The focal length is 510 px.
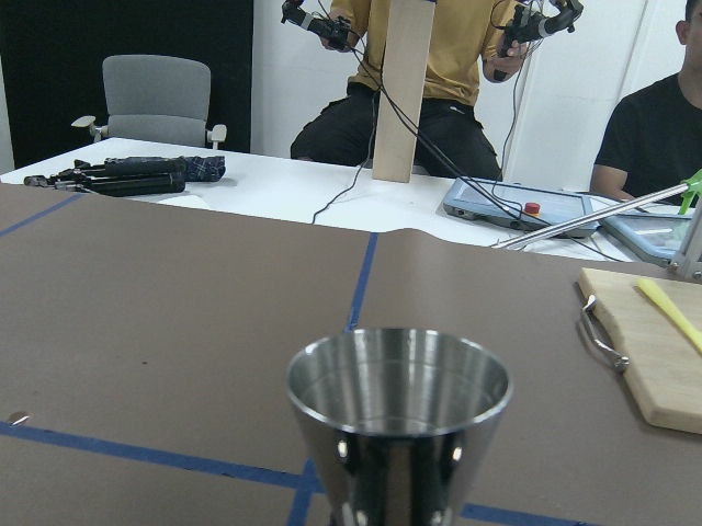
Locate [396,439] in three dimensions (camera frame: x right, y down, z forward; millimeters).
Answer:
(15, 60, 175)

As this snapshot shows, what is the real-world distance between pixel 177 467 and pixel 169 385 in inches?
3.03

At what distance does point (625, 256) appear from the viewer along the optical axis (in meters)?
0.932

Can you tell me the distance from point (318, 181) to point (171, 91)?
1345 millimetres

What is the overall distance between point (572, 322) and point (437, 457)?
0.366 metres

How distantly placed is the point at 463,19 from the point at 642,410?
138.3cm

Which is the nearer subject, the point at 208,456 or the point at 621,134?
the point at 208,456

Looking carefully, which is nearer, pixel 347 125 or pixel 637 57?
pixel 347 125

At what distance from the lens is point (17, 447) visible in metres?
0.303

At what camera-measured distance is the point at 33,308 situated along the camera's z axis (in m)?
0.436

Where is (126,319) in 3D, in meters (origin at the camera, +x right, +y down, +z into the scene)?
(-0.192, 0.046, 0.435)

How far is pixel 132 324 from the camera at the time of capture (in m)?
0.427

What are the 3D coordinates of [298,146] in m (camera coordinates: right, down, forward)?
(-0.145, -0.330, 1.405)

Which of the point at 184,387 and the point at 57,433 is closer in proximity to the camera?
the point at 57,433

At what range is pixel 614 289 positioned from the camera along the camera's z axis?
525 millimetres

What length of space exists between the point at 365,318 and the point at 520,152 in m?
2.207

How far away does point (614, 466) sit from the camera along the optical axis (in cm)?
33.1

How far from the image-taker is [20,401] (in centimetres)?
33.8

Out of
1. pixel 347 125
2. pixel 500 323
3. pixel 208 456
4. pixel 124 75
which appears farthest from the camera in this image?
pixel 124 75

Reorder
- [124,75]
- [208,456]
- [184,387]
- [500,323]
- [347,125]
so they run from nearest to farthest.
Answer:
1. [208,456]
2. [184,387]
3. [500,323]
4. [347,125]
5. [124,75]

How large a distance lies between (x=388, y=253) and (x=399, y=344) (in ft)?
1.219

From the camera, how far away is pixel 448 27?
1.496m

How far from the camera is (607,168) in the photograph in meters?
1.515
